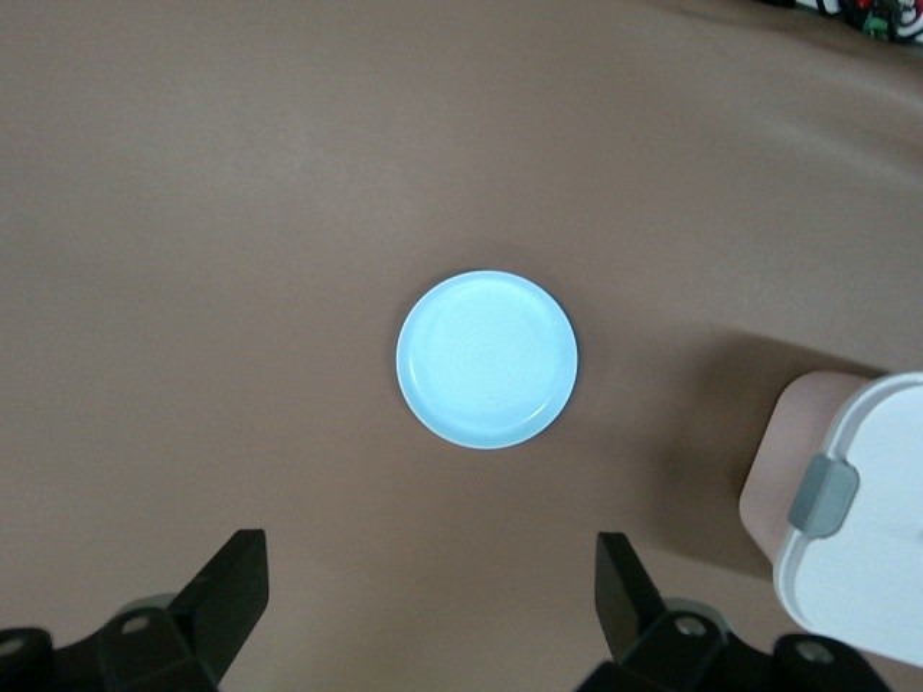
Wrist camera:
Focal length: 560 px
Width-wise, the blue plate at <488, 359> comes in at 18.8 centimeters.
